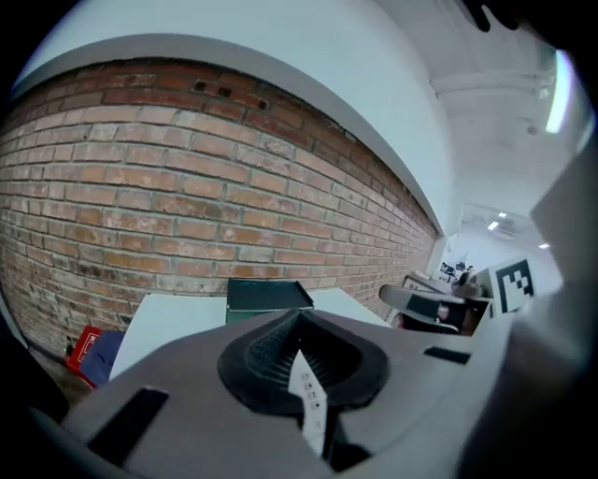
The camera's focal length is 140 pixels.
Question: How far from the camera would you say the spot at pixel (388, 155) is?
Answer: 51.7 centimetres

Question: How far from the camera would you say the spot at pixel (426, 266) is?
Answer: 200.9 centimetres

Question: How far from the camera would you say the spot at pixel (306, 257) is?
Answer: 55.2 centimetres

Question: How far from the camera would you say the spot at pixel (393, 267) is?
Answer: 107.1 centimetres

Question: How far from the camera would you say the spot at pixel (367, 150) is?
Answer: 57.2 centimetres

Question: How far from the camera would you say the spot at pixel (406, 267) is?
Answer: 129.2 centimetres

